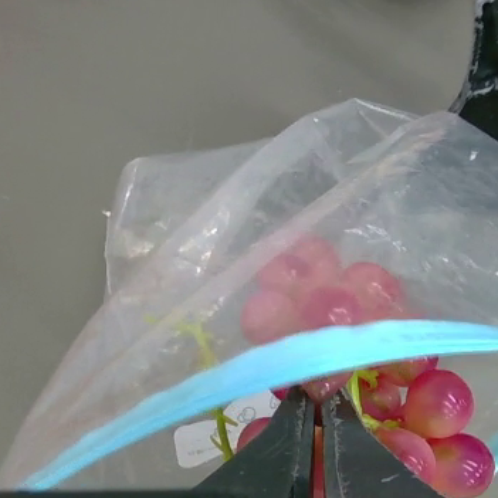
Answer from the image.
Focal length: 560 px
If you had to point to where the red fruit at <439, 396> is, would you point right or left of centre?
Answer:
right
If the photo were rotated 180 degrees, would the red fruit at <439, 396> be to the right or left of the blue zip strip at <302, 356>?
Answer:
left
